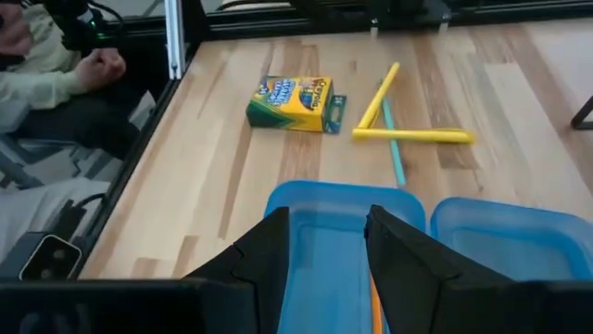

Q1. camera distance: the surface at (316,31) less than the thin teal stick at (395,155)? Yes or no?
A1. No.

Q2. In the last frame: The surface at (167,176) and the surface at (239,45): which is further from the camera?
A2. The surface at (239,45).

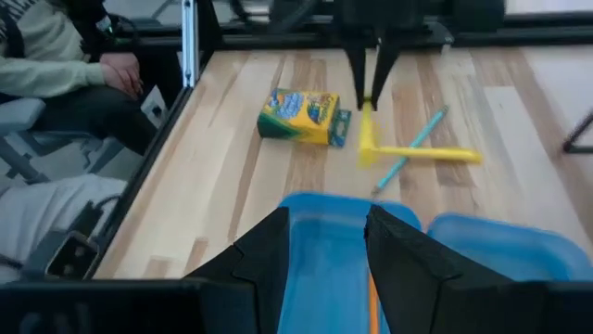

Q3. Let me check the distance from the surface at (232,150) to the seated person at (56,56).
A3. 460 mm.

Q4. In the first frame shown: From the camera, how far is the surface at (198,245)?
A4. 299 mm.

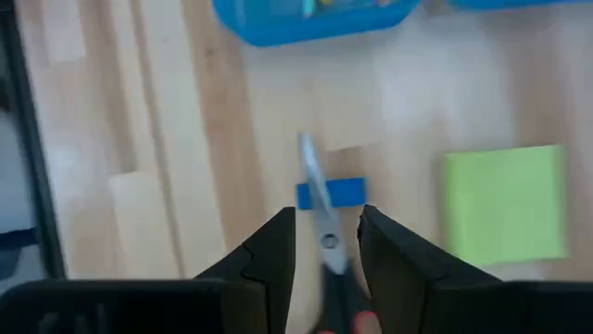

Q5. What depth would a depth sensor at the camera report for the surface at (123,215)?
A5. 242 mm.

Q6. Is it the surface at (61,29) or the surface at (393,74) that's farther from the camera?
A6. The surface at (61,29).

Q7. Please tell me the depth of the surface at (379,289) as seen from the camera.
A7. 82 mm.

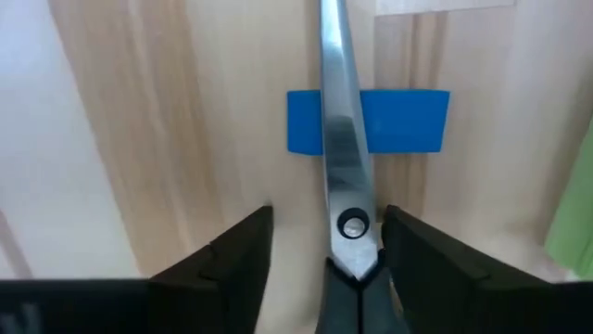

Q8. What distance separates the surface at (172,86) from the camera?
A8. 83 mm.

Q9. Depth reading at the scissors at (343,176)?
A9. 84 mm.

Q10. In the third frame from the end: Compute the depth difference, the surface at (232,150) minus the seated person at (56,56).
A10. -169 mm.

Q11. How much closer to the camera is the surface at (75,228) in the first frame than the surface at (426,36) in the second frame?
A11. 195 mm.

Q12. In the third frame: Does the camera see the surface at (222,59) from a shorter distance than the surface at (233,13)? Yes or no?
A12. No.

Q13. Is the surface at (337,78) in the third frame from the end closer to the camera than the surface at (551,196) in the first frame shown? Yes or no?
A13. No.

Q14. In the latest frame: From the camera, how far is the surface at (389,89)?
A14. 89 mm.

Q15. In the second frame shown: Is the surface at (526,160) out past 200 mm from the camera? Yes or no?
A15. Yes.

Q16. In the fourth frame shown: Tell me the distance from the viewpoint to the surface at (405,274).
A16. 85 mm.

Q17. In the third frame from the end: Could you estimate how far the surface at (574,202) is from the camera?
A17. 314 mm.

